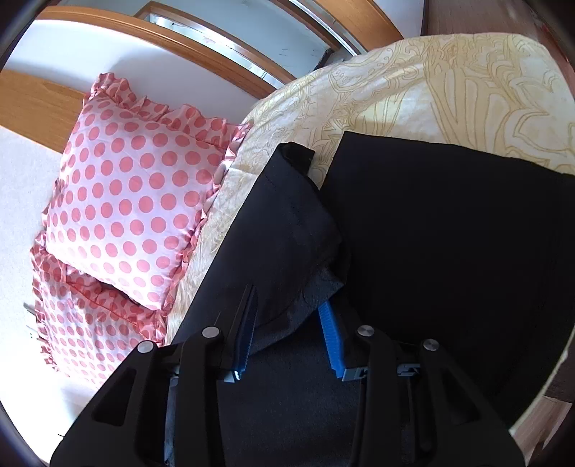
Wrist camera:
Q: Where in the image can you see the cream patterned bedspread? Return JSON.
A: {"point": [431, 83]}
